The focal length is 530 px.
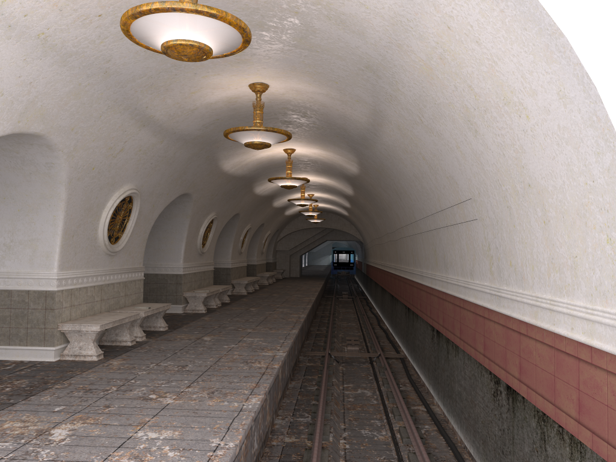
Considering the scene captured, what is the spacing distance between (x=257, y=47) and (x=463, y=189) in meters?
2.96

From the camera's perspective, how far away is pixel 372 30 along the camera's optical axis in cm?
495

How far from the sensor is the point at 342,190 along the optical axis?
18408 millimetres

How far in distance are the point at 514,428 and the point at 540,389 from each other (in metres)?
1.16

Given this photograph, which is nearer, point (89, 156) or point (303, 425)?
point (89, 156)

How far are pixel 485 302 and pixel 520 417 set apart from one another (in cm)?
129

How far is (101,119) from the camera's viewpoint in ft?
22.5

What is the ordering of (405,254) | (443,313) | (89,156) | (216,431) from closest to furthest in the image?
(216,431) < (89,156) < (443,313) < (405,254)

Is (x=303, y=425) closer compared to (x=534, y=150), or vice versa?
(x=534, y=150)

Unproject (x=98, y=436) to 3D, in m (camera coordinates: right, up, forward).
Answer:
(-1.74, -1.71, 4.43)

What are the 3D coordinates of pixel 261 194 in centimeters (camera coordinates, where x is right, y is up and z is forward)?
(-160, 127, 1826)

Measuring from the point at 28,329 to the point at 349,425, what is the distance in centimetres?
492

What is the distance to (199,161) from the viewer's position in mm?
10965

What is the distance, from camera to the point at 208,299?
1474 centimetres

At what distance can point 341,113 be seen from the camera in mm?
8454

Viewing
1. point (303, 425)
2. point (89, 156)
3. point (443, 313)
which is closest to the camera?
point (89, 156)

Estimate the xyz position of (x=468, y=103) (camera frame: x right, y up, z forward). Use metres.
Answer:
(1.40, 1.10, 4.63)

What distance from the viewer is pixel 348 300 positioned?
101 ft

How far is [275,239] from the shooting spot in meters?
31.1

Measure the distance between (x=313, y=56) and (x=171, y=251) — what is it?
8.34 meters

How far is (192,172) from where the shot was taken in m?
11.2

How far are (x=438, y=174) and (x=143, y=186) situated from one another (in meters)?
5.31

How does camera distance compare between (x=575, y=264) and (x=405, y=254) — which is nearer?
(x=575, y=264)
